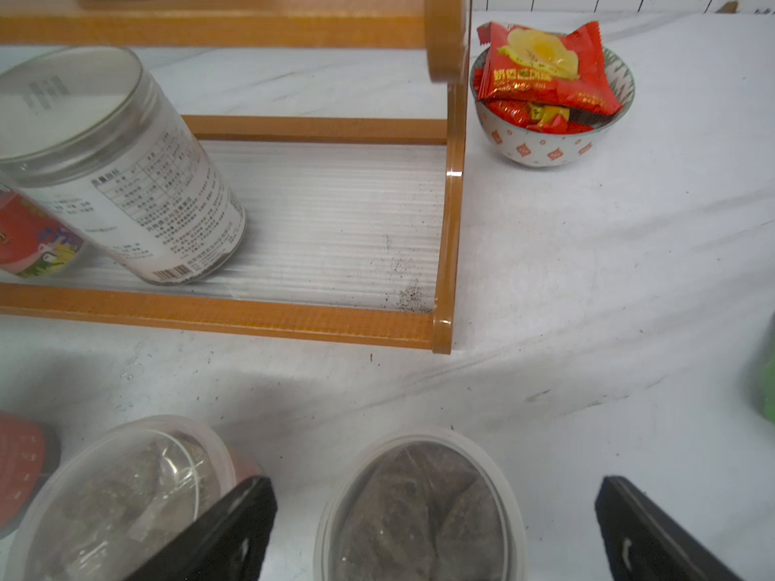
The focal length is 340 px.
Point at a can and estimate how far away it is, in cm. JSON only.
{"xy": [77, 131], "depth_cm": 15.5}
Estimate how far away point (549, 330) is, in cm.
22.6
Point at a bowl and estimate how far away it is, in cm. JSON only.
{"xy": [537, 149], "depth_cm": 24.6}
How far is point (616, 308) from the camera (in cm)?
23.1
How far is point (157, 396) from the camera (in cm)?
21.8
